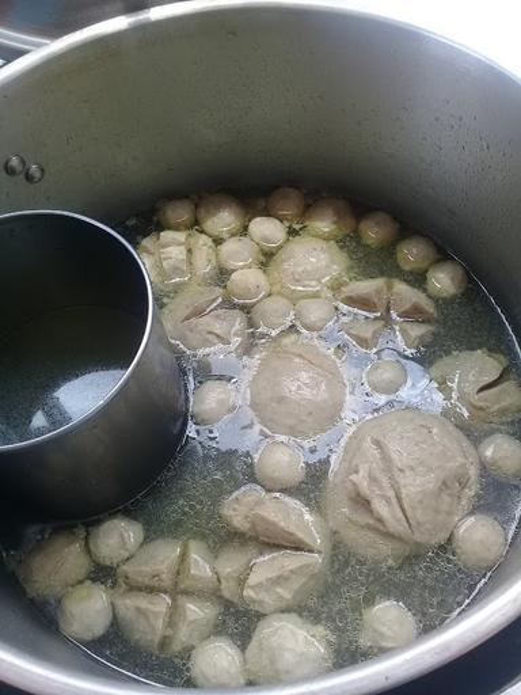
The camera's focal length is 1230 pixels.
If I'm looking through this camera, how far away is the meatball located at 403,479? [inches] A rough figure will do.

The meatball located at 403,479 sits about 28 inches away.

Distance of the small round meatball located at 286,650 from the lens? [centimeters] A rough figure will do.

It's roughly 69 centimeters from the lens.

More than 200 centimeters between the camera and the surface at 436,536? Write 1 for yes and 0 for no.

0

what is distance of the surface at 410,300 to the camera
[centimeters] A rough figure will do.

83 centimeters, roughly.

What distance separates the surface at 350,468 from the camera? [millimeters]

Close to 749 millimeters.

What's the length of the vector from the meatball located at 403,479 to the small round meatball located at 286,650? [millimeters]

120 millimeters or so.

